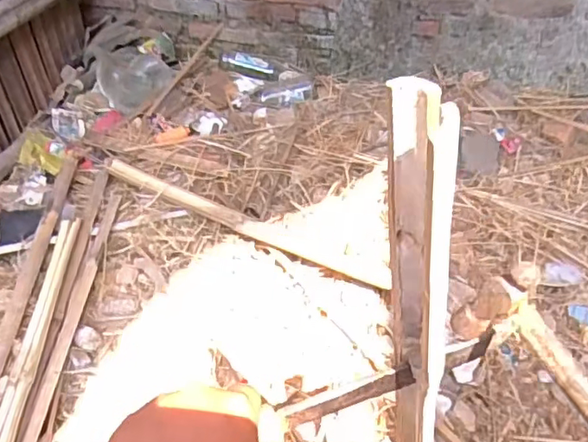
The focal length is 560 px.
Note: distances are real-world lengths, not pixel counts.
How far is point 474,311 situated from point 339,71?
1404mm

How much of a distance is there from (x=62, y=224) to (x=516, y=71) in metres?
1.309

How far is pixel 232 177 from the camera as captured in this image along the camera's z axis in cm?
128.5

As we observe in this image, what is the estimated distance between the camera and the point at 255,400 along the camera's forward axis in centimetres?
36.5

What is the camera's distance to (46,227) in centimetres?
118.6

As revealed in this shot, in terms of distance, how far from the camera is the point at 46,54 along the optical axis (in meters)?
1.598

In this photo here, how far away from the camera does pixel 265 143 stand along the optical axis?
1.407 m

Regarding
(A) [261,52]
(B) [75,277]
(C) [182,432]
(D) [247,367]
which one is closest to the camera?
(C) [182,432]

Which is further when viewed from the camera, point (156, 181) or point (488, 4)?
point (488, 4)

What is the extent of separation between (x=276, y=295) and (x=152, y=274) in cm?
25.1

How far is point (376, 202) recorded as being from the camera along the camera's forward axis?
1228 millimetres

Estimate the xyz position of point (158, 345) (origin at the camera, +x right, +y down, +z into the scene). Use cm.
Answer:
(-23.9, 22.0, 99.6)

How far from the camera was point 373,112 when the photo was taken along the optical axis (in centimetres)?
152.1

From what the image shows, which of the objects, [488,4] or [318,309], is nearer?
[318,309]

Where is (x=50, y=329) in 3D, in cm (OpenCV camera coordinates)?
(-42.9, 19.2, 99.3)

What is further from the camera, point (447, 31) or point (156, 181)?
point (447, 31)

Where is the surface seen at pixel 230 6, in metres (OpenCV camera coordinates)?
(-0.194, -0.656, 1.721)

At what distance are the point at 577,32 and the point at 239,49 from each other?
3.250ft

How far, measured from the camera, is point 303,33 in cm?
169.2

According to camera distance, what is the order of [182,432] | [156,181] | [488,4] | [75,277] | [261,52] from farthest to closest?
[261,52], [488,4], [156,181], [75,277], [182,432]

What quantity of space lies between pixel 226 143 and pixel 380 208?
1.468 ft

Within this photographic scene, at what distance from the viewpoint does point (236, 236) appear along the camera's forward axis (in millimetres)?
1157

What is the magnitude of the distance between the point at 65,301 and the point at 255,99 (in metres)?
0.843
